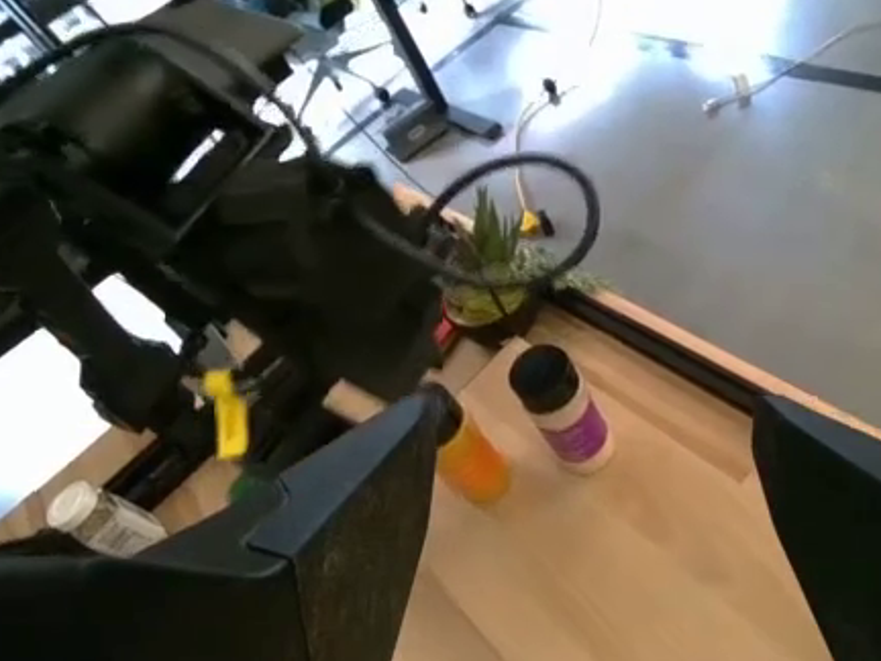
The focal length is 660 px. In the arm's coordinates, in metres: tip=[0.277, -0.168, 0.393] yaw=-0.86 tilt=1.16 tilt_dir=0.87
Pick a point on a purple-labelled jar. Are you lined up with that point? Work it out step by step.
Purple-labelled jar: at (563, 407)
Where the gripper would land if lowered vertically: below the picture
Error right in the picture ≈ -0.087 m
Error up in the picture ≈ 0.207 m
Picture right, in the arm's axes = (cos(yaw), sin(yaw)) = (cos(-0.86), sin(-0.86)) = (0.652, -0.758)
Picture up, in the arm's axes = (-sin(yaw), cos(yaw)) = (0.758, 0.652)
Move = error right · picture right + error up · picture up = -0.087 · (0.652, -0.758) + 0.207 · (0.758, 0.652) = (0.100, 0.201) m
New position = tip + move = (0.277, -0.168) + (0.100, 0.201) = (0.377, 0.033) m
Length of the move = √(0.100² + 0.201²) = 0.225 m
Lined up (within 0.02 m)? 0.225 ≥ 0.02, so no
